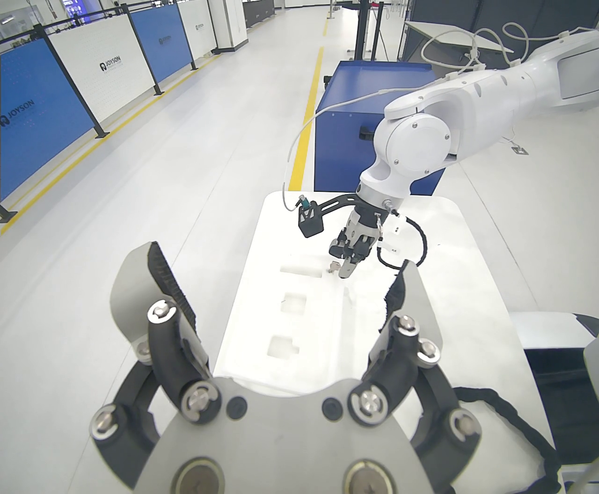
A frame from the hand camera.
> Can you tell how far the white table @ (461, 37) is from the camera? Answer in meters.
1.715
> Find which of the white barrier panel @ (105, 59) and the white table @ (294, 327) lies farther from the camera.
white barrier panel
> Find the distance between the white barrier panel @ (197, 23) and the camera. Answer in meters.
4.128
